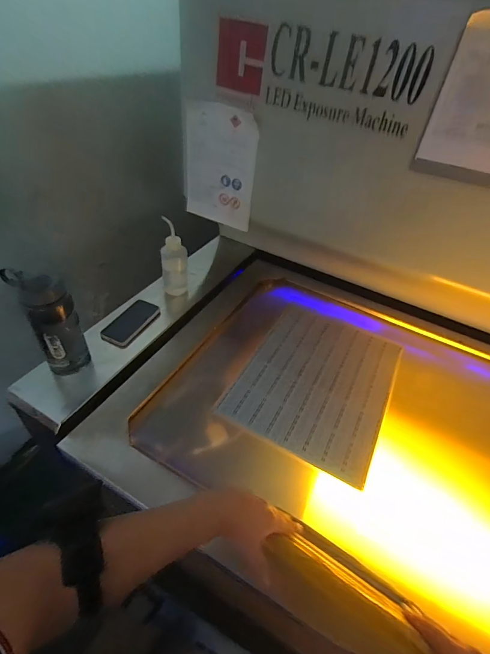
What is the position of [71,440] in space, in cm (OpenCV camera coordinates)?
(-33.6, 22.1, 65.8)

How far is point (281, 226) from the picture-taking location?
2.855ft

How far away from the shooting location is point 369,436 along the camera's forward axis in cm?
75.9

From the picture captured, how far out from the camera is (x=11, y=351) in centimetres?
107.8

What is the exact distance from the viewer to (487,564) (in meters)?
0.795

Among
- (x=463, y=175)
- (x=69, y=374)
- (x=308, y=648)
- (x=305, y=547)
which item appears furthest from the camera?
(x=69, y=374)

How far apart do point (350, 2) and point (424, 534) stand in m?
1.166

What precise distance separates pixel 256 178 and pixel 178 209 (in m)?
0.439

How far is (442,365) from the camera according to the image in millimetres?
1184

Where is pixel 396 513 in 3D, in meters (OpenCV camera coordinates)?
(0.414, 0.510, 0.931)

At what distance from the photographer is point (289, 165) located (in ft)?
2.567

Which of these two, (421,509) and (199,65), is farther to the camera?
(421,509)

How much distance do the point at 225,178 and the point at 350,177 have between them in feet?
1.093

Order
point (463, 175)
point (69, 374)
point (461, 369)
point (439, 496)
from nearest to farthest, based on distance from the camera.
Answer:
point (463, 175)
point (69, 374)
point (439, 496)
point (461, 369)

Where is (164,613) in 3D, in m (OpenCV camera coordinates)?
(-0.264, 0.942, 1.118)

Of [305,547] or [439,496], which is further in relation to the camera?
[439,496]

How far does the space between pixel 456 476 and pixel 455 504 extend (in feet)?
0.226

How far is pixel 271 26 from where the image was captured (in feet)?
2.131

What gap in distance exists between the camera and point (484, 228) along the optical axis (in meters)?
0.676

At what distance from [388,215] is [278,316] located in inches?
16.22

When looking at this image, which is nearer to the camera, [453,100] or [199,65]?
[453,100]

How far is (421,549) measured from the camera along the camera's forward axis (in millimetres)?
875

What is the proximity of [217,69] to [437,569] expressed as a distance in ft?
4.248
